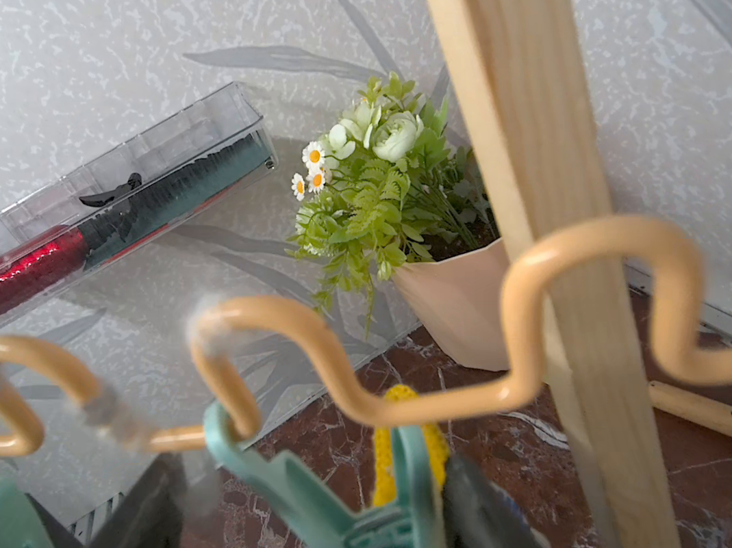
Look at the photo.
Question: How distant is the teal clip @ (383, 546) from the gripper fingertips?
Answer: Measured from the fingertips, the teal clip @ (383, 546) is 2.3 cm away.

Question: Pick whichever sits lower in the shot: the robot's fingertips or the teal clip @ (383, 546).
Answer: In the shot, the teal clip @ (383, 546) appears lower than the robot's fingertips.

